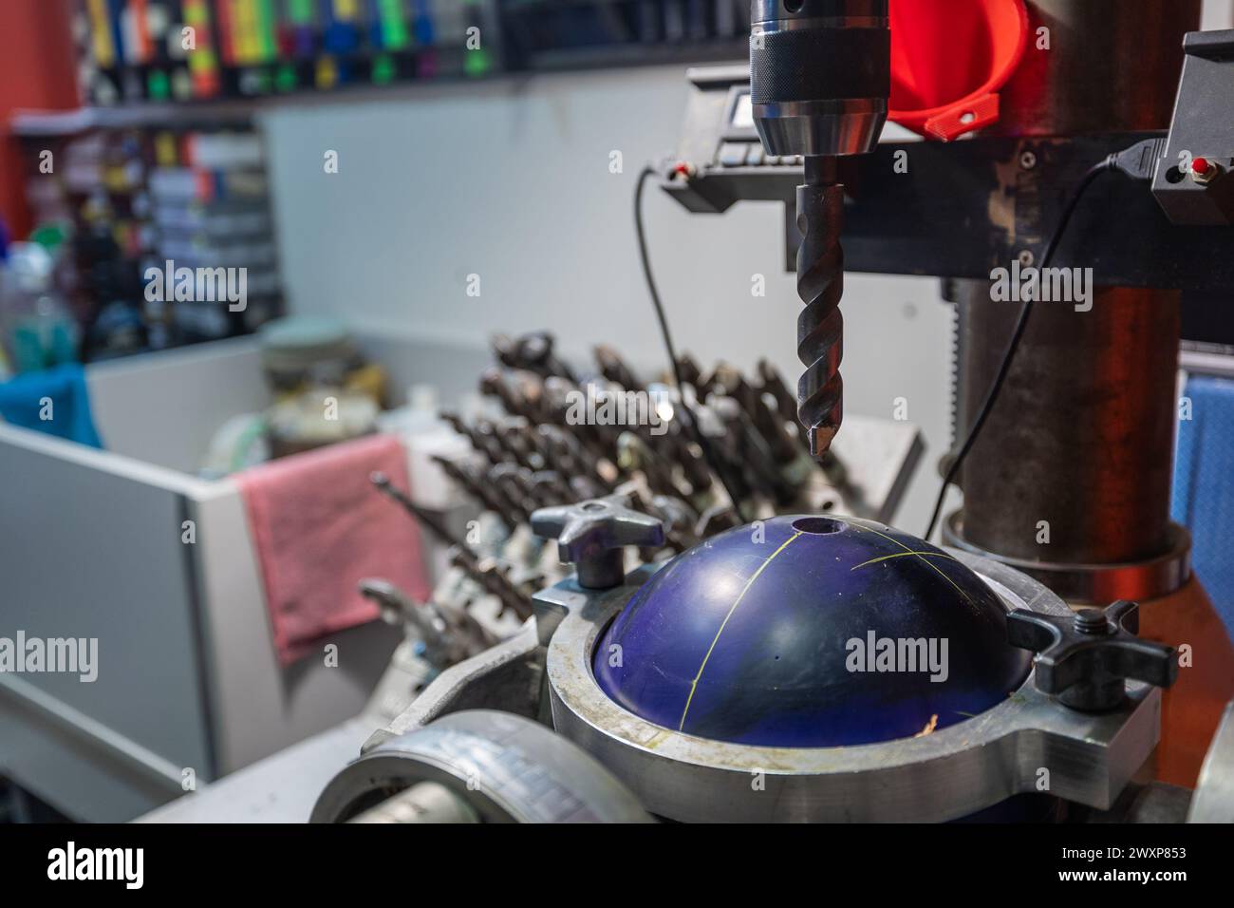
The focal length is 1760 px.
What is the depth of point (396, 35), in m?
2.665
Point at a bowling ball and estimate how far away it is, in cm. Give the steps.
Pixel: (811, 639)
Endpoints: (596, 646), (1029, 653)
Apparent size = √((1029 - 596)² + (653 - 646)²) = 433 px
Actual size ≈ 20.2 cm
Depth = focal length · actual size / apparent size = 1760 · 20.2 / 433 = 82.1 cm
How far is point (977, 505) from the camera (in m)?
1.073
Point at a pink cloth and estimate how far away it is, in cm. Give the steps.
Pixel: (329, 539)
Endpoints: (295, 660), (357, 440)
Apparent size = √((357 - 295)² + (660 - 440)²) = 229 px
Actual size ≈ 26.1 cm
Depth = focal length · actual size / apparent size = 1760 · 26.1 / 229 = 200.6 cm
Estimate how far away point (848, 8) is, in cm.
80.2
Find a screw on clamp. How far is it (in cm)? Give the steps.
Pixel: (1090, 655)
Endpoints: (1007, 637), (1177, 672)
Apparent size = √((1177 - 1007)² + (672 - 637)²) = 174 px
Actual size ≈ 7.6 cm
Depth = focal length · actual size / apparent size = 1760 · 7.6 / 174 = 76.9 cm
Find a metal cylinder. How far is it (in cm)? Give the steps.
Pixel: (1072, 426)
Endpoints: (1059, 559), (1098, 291)
Apparent size = √((1098 - 1059)² + (559 - 291)²) = 271 px
Actual size ≈ 15.9 cm
Depth = focal length · actual size / apparent size = 1760 · 15.9 / 271 = 103.3 cm
